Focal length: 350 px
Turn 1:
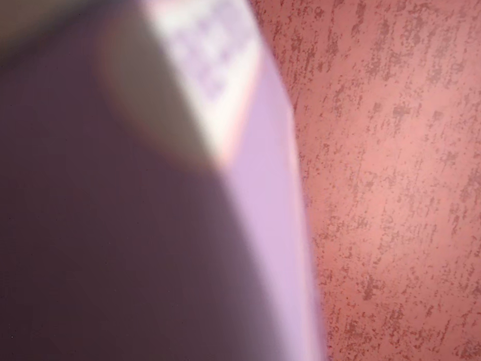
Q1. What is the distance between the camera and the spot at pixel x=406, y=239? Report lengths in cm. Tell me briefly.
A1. About 66.4 cm from the camera.

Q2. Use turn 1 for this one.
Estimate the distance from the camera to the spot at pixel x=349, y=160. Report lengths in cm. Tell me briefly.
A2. 64.4 cm or so.

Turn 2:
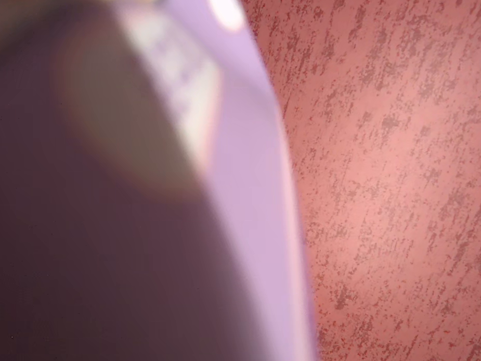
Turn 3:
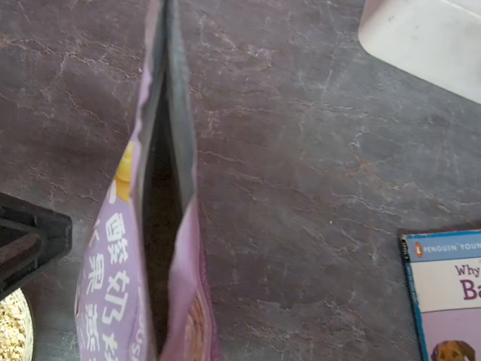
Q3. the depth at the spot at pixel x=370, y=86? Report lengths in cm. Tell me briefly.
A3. Estimated at 40.5 cm.

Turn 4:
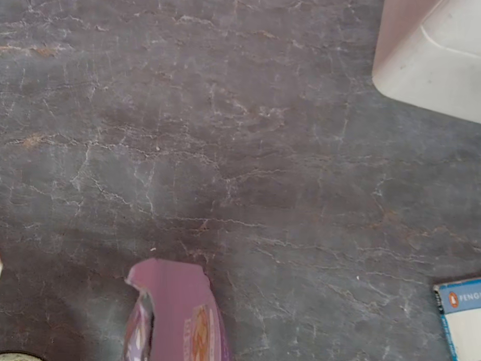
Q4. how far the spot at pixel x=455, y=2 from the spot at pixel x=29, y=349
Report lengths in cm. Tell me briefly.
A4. The distance is about 43.3 cm.

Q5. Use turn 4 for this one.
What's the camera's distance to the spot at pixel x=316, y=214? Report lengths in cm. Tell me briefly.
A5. I'd estimate 36.3 cm.

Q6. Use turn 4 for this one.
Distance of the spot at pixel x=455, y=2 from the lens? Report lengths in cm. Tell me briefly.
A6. Looks like 31.2 cm.

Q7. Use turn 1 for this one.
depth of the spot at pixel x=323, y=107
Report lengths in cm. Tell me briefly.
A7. I'd say 63.2 cm.

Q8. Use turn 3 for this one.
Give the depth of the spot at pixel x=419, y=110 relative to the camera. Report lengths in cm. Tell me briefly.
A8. 41.4 cm or so.

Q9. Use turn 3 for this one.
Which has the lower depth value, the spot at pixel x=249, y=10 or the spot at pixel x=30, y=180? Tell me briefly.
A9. The spot at pixel x=30, y=180 is closer to the camera.

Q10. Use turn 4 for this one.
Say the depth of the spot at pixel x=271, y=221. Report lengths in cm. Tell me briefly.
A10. It's about 35.3 cm away.

